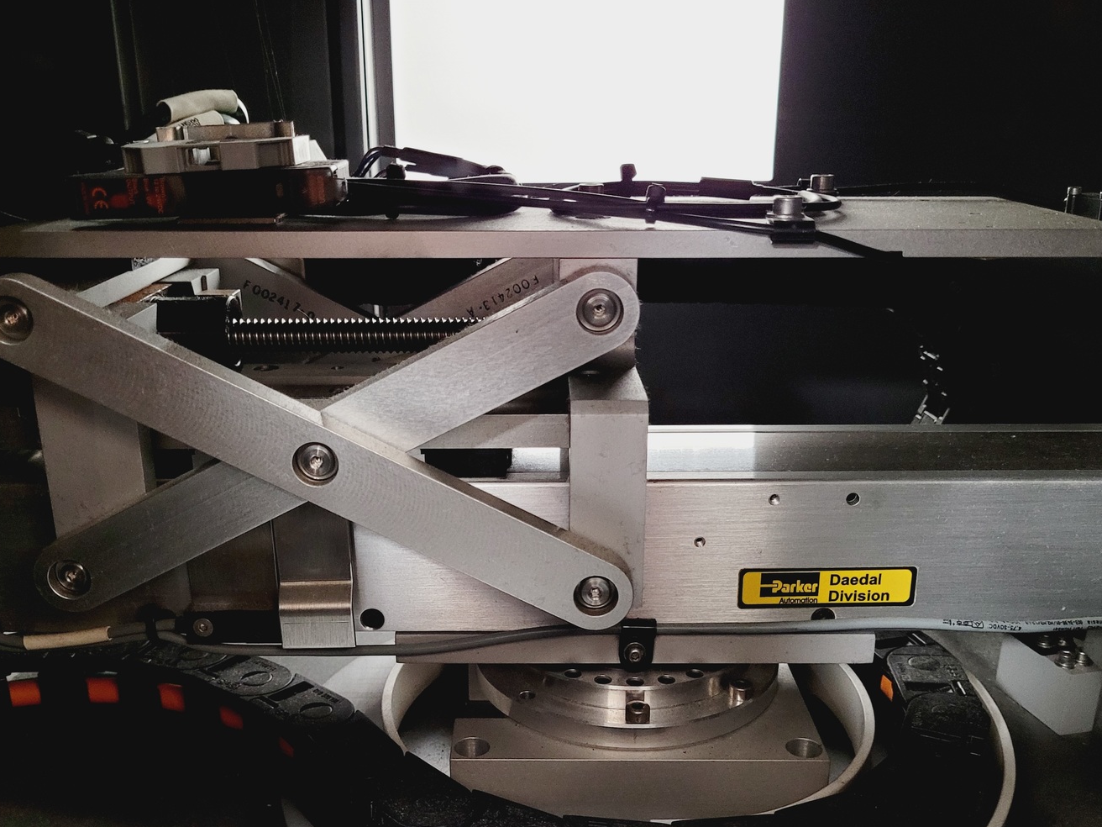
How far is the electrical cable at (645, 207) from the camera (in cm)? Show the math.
Opposite edges: (349, 203), (901, 252)
Actual size ≈ 19.4 cm
Apparent size = √((901 − 349)² + (252 − 203)²) = 554 px
Focal length ≈ 1090 px
Distance from the camera = focal length × actual size ÷ apparent size = 1090 × 19.4 ÷ 554 = 38.2 cm
